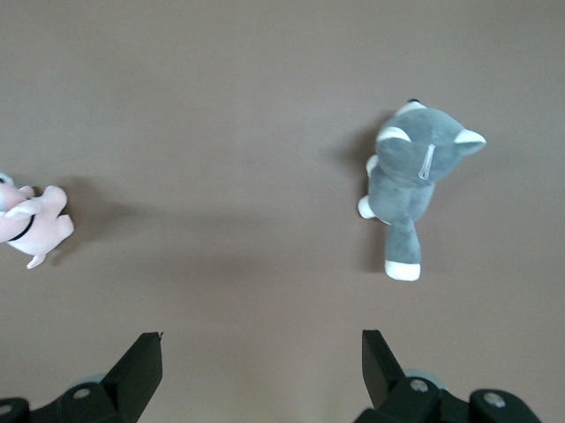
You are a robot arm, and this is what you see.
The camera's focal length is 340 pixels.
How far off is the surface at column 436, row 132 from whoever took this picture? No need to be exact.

44 centimetres.

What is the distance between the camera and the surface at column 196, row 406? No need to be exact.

67 centimetres.

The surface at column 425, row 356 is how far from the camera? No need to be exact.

65 centimetres.

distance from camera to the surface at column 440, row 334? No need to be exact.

65 centimetres.

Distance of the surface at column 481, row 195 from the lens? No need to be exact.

61 centimetres.

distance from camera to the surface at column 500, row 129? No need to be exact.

60 centimetres.

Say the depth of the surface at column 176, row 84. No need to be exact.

59 centimetres.

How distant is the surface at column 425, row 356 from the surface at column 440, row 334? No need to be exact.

5 centimetres.

